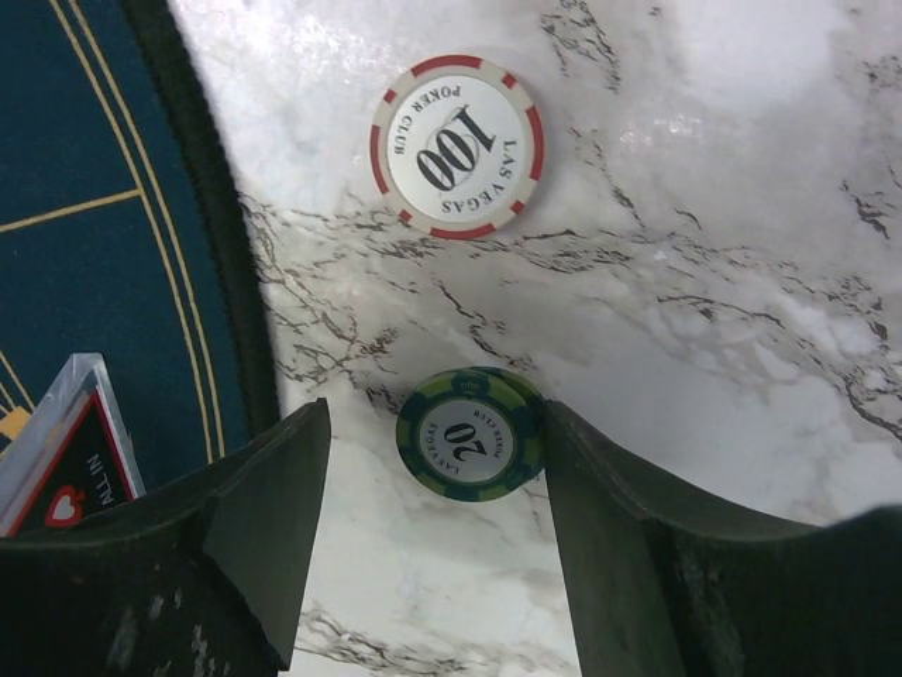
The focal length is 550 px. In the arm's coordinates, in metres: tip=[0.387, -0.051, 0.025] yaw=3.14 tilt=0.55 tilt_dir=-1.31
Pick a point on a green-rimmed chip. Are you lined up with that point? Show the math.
Green-rimmed chip: at (468, 430)
Where the gripper would land: (435, 412)
Error right in the picture ≈ 0.010 m
Error up in the picture ≈ -0.005 m
Picture right, in the arm's axes = (cos(yaw), sin(yaw)) = (cos(3.14), sin(3.14)) = (-1.000, 0.002)
Picture up, in the arm's axes = (-sin(yaw), cos(yaw)) = (-0.002, -1.000)
Move = error right × picture right + error up × picture up = 0.010 × (-1.000, 0.002) + (-0.005) × (-0.002, -1.000) = (-0.010, 0.005) m
New position = tip + move = (0.387, -0.051) + (-0.010, 0.005) = (0.377, -0.046) m
Length of the move = √((-0.010)² + 0.005²) = 0.011 m
Lined up (within 0.02 m)? 0.011 < 0.02, so yes
